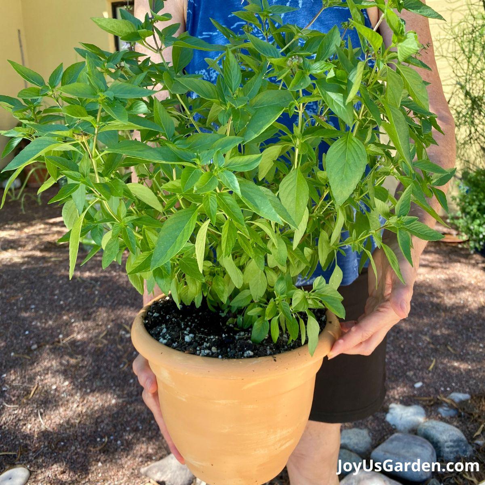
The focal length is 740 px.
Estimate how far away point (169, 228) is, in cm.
74.0
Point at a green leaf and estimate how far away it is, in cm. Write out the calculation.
Location: (145, 152)
Edge pixels: (109, 146), (187, 164)
Apparent size = sqrt((187 - 109)**2 + (164 - 146)**2) = 80 px
Actual size ~ 7.9 cm
Distance from the camera = focal length * actual size / apparent size = 740 * 7.9 / 80 = 73.1 cm
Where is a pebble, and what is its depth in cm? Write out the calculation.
Location: (405, 454)
Edge pixels: (376, 447), (435, 461)
Apparent size = sqrt((435 - 376)**2 + (461 - 447)**2) = 61 px
Actual size ~ 13.9 cm
Distance from the camera = focal length * actual size / apparent size = 740 * 13.9 / 61 = 168.6 cm
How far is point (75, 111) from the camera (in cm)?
72.8
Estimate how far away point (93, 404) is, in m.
1.989
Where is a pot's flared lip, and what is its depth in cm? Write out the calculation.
Location: (228, 364)
Edge pixels: (137, 350), (326, 354)
Apparent size = sqrt((326 - 137)**2 + (354 - 350)**2) = 189 px
Actual size ~ 24.3 cm
Distance from the camera = focal length * actual size / apparent size = 740 * 24.3 / 189 = 95.1 cm
